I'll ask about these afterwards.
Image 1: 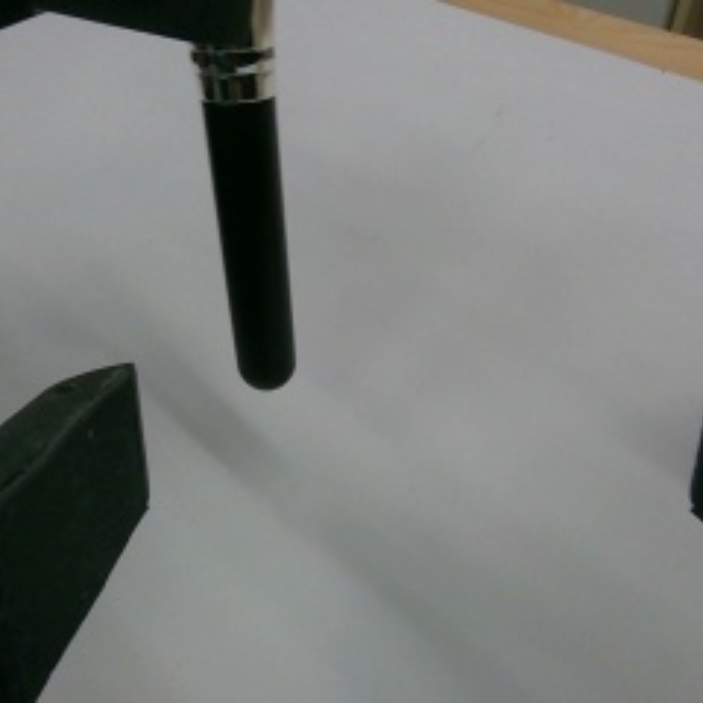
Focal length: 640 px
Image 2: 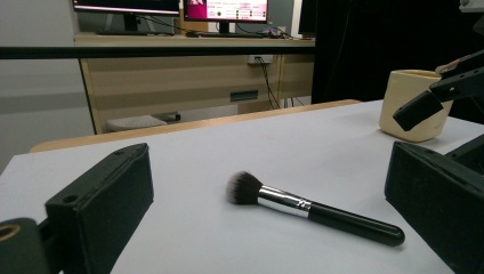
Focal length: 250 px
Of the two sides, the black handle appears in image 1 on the left.
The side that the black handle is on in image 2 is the right.
